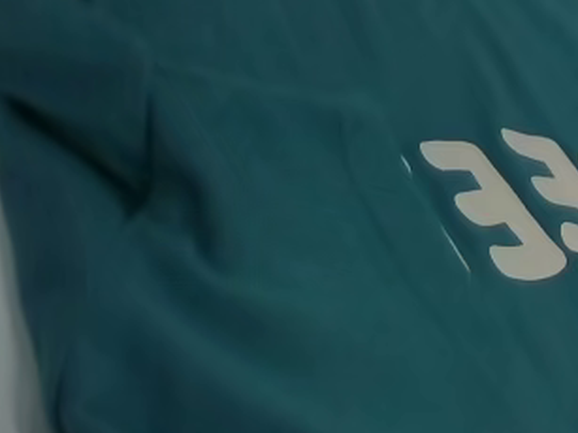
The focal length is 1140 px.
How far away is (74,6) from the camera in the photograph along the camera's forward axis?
0.861ft

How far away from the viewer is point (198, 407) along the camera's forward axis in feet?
0.74

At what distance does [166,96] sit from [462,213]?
10.7 cm

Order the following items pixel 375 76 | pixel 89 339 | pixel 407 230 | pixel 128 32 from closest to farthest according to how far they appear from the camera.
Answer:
pixel 89 339
pixel 128 32
pixel 407 230
pixel 375 76

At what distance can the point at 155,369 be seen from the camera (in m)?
0.23

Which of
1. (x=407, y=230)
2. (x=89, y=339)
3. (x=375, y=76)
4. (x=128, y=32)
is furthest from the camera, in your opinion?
(x=375, y=76)

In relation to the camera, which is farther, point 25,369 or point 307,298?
point 307,298

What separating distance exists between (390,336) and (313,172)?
0.157 ft

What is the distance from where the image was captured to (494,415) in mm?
282

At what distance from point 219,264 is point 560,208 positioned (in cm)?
15.0

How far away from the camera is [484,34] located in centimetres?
41.7

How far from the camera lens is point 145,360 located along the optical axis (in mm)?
228

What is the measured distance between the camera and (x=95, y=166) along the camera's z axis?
26.2 cm

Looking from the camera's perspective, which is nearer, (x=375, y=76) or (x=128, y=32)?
(x=128, y=32)

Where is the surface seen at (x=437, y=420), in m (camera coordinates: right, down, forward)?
(0.035, 0.048, 0.269)

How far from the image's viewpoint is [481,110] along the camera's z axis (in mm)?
381

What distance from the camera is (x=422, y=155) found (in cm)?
34.4

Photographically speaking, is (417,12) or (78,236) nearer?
(78,236)

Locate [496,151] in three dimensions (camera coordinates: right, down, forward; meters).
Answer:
(0.066, -0.021, 0.369)

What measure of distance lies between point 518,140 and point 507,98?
2.0cm

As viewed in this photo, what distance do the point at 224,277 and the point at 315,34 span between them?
12.7 cm

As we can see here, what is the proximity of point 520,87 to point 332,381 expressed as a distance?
0.605ft

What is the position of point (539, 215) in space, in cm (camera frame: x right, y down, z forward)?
(7.7, 0.0, 35.8)
